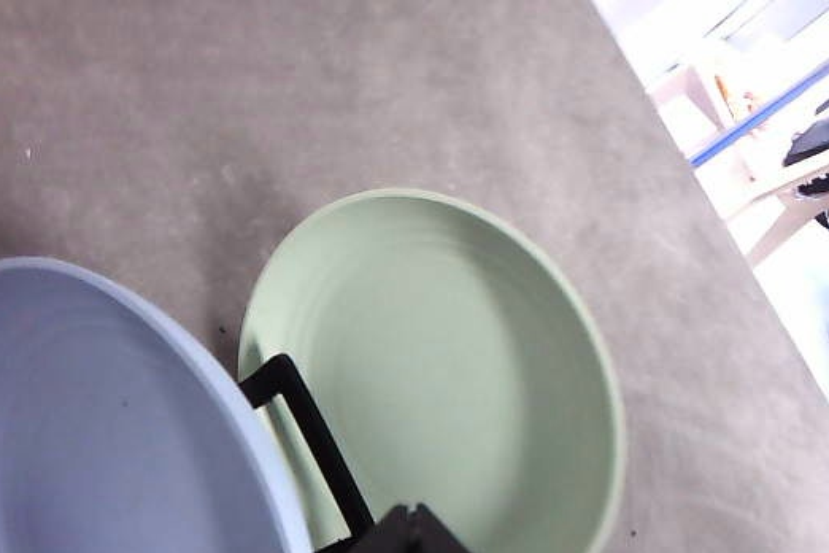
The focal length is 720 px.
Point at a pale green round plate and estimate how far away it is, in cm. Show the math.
Location: (451, 358)
Endpoints: (304, 222), (604, 537)
Span in the image = sqrt((604 - 304)^2 + (537 - 222)^2) = 435 px
Real span ≈ 18.5 cm
Distance = focal length * real span / span in the image = 720 * 18.5 / 435 = 30.6 cm
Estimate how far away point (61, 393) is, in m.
0.251
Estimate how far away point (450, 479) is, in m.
0.336
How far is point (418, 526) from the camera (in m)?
0.118
